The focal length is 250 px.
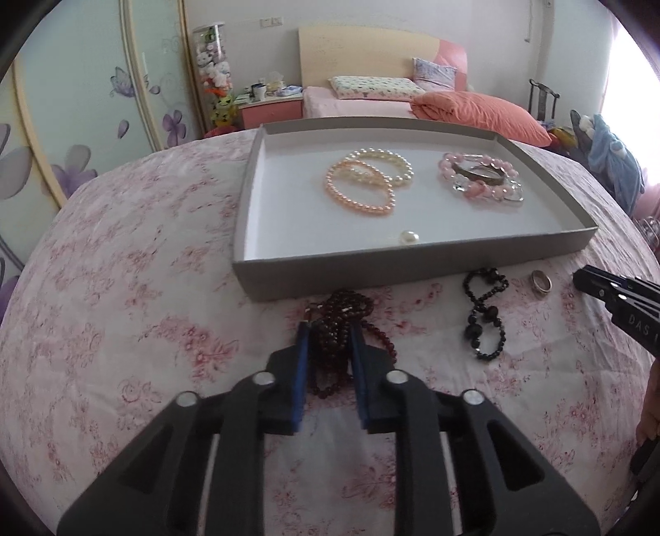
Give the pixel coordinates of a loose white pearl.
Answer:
[409,237]

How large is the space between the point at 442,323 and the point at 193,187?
0.252 metres

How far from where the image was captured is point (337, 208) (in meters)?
0.191

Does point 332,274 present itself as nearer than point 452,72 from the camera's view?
Yes

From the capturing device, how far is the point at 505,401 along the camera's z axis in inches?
3.81

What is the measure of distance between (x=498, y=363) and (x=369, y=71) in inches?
86.72

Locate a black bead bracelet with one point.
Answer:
(487, 313)

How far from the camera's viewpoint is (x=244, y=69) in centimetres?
146.6

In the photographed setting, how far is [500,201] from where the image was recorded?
0.669ft

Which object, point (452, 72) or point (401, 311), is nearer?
point (401, 311)

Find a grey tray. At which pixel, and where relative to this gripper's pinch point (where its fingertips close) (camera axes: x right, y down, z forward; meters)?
(413, 272), offset (0.047, -0.033, 0.006)

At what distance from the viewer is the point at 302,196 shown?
0.663 feet

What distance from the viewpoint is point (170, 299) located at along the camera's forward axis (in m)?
0.141

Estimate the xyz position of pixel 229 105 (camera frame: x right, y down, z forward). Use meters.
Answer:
(-0.755, -1.232, 1.517)

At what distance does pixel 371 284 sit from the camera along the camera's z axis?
0.141m

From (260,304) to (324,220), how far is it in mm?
79

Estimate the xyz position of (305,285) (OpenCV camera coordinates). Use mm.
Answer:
(-13, 9, 132)

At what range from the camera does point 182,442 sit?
4.7 cm

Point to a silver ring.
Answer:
(541, 283)

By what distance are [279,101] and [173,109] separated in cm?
75.0

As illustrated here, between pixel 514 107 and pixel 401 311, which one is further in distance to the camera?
pixel 514 107

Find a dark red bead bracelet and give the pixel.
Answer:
(334, 326)
